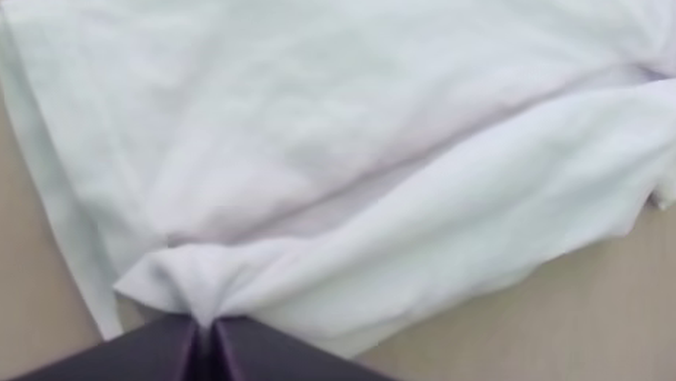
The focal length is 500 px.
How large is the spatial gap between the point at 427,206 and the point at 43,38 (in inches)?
5.91

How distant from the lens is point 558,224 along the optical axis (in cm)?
23.4

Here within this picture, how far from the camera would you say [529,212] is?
21.9 cm

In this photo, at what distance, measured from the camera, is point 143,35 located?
175mm

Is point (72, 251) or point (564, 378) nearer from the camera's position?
point (72, 251)

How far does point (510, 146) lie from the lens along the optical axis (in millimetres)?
208

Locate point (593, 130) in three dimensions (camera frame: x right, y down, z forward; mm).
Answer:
(142, -31, 248)

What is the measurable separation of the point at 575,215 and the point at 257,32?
181 mm

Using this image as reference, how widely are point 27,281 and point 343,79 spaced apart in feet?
0.52

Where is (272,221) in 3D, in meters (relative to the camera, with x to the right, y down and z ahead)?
(-0.026, 0.012, 0.200)

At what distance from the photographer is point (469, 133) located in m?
0.27

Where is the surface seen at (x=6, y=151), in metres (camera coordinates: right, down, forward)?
(-0.121, -0.015, 0.156)

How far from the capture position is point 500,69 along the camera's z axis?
288 millimetres

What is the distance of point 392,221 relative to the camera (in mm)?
168

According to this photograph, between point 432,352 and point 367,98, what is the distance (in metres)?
0.13

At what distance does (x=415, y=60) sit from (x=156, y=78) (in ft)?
0.44

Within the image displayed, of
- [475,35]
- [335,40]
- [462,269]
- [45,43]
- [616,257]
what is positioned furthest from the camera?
[616,257]

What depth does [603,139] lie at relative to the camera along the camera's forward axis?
0.831 feet

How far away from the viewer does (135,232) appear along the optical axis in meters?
0.16

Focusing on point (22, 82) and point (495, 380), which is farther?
point (495, 380)

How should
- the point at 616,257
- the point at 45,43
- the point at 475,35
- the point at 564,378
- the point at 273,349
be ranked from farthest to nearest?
the point at 616,257, the point at 564,378, the point at 475,35, the point at 45,43, the point at 273,349

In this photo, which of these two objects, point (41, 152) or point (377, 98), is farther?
point (377, 98)

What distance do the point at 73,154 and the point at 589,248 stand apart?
0.35m
